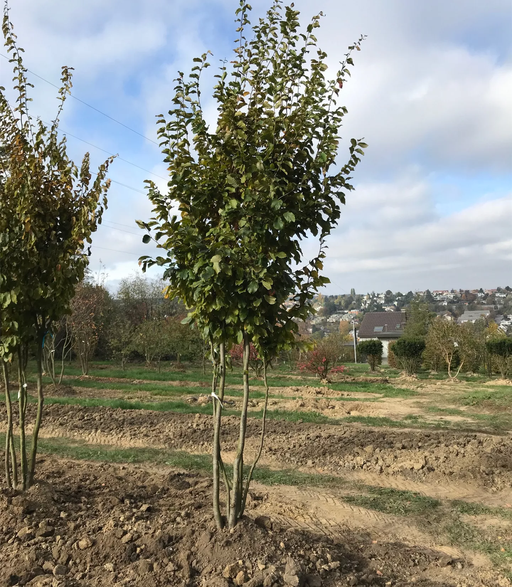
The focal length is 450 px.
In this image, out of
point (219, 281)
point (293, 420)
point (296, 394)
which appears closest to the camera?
point (219, 281)

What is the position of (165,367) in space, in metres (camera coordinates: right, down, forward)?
(-5.44, 4.41, 26.77)

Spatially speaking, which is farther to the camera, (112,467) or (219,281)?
(112,467)

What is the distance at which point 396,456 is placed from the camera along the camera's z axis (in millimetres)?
7145

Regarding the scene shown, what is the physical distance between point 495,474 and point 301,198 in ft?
17.6

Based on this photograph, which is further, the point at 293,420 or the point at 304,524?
the point at 293,420

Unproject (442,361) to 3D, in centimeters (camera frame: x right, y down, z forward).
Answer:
(1042, 382, 2498)

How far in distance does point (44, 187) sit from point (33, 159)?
0.98 ft

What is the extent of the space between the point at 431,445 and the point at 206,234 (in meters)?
5.98

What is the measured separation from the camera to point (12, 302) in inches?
173

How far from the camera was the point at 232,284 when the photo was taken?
3455 mm

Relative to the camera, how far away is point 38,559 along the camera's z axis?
11.2 ft

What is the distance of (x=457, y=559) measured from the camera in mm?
4000

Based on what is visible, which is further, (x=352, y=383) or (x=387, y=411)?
(x=352, y=383)

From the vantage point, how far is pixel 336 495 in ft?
18.8

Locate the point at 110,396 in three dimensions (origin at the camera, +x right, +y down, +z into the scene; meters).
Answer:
(-4.63, 3.26, 14.20)

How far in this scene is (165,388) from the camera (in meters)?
15.6

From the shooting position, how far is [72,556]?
348cm

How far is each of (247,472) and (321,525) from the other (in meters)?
1.73

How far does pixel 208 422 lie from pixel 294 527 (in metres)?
5.29

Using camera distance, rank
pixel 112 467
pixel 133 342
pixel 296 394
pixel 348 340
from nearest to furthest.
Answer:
1. pixel 112 467
2. pixel 296 394
3. pixel 133 342
4. pixel 348 340

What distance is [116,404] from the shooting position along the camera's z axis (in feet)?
36.9

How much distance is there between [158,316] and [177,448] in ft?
86.1
